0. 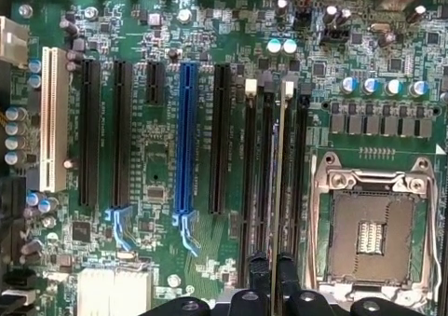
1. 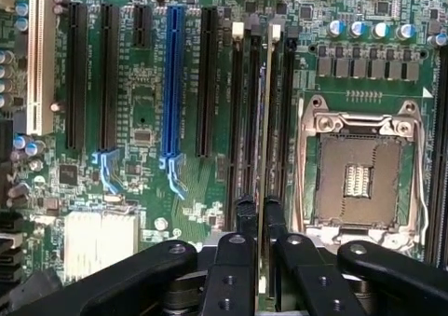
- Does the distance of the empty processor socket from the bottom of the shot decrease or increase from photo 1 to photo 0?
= decrease
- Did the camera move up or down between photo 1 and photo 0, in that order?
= up
